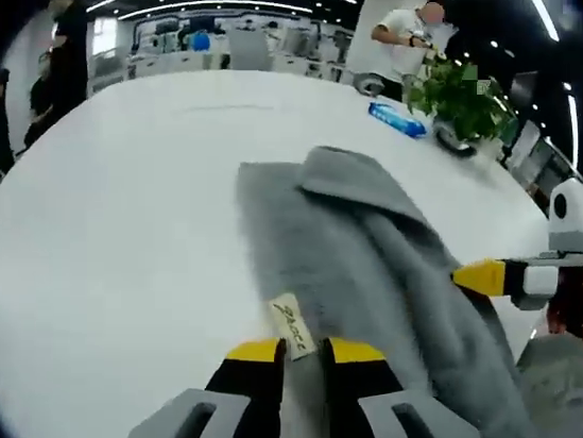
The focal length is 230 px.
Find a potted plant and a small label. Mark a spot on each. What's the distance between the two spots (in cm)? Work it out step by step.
Potted plant: pixel (466, 105), depth ≈ 41.6 cm
Small label: pixel (285, 309), depth ≈ 13.0 cm
Offset across the image ≈ 65.3 cm
Depth offset = 41.6 - 13.0 = 28.6 cm
Distance = √(offset across the image² + depth offset²) = √(65.3² + 28.6²) = 71.3 cm
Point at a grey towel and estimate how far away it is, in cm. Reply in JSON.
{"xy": [341, 240], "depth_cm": 16.2}
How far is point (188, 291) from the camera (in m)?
0.129
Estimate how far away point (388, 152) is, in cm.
36.3
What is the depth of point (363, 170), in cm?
19.5
